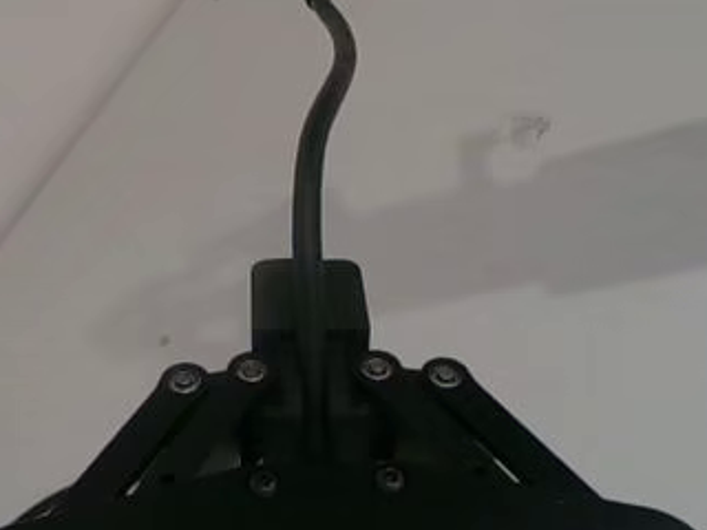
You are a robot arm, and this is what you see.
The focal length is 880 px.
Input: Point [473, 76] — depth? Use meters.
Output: Approx. 0.404 meters.
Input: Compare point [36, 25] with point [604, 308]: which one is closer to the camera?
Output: Point [604, 308].
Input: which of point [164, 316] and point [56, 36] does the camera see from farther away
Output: Point [56, 36].
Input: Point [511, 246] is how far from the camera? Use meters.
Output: Approx. 0.335 meters.
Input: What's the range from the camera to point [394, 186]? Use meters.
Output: Approx. 0.385 meters.
